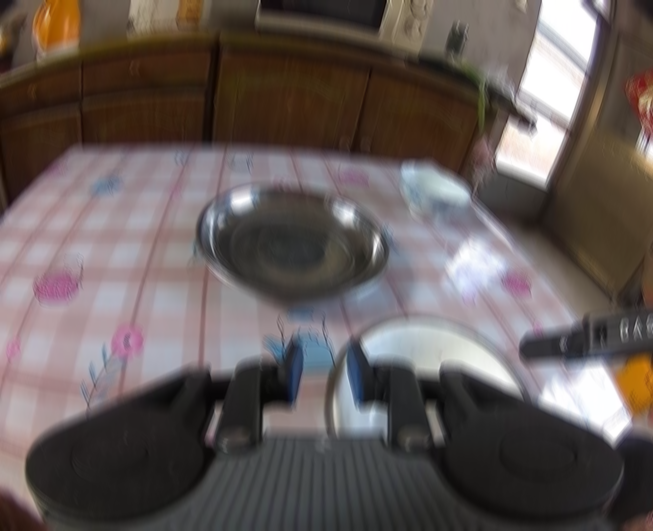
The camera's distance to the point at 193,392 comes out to 3.1 inches.
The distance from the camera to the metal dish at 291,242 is 13.5 inches.
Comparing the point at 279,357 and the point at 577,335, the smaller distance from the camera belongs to the point at 577,335.
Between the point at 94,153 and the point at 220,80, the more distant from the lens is the point at 220,80.
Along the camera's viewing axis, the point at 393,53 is 25.9 inches out.
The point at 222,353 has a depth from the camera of 8.9 inches.
